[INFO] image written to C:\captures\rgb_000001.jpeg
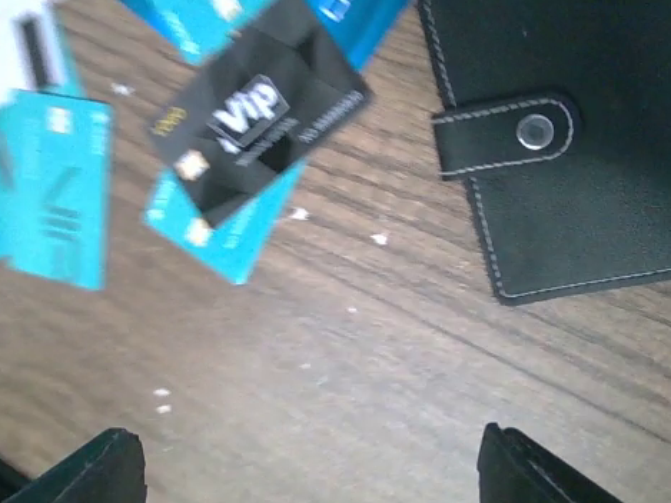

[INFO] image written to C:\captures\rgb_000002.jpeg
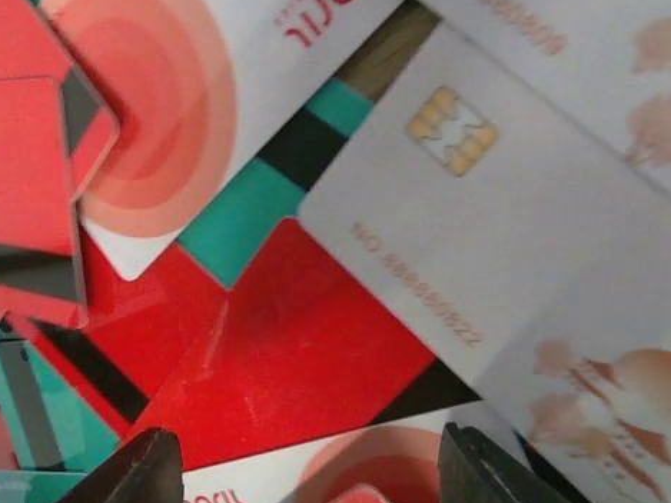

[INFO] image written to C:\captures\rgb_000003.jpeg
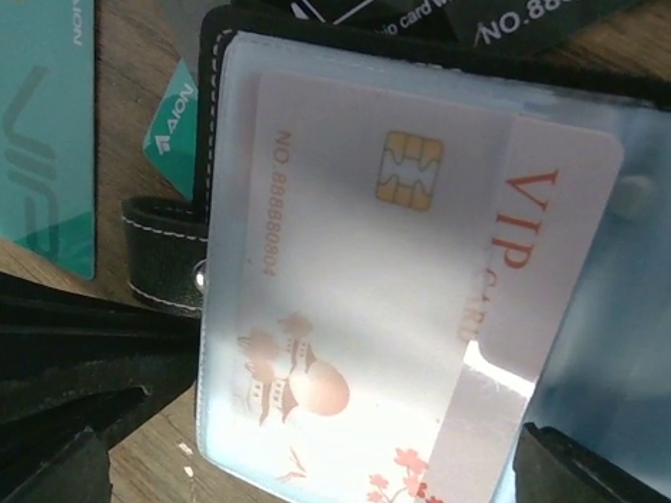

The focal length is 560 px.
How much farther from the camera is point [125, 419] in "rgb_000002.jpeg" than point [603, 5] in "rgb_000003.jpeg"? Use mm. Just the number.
48

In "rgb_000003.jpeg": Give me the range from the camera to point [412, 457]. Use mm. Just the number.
105

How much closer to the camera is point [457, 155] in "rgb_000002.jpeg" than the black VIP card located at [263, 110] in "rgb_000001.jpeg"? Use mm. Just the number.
134

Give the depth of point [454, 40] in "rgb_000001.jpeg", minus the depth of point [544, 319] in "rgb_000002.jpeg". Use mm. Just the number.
91

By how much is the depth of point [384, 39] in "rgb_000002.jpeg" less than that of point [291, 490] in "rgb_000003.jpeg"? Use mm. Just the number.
37

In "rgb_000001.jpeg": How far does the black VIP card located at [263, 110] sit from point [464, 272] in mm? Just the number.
97

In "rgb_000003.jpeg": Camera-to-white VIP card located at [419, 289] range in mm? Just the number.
92

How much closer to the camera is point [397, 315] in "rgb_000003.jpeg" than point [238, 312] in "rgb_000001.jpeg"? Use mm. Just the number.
140

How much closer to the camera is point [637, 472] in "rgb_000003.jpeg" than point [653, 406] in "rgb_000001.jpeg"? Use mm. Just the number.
106

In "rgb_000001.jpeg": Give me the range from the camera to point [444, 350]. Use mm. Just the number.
212

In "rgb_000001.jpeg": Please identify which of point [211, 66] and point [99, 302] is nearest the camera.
point [211, 66]

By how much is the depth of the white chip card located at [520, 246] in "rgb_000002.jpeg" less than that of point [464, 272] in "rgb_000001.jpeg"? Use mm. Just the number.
123

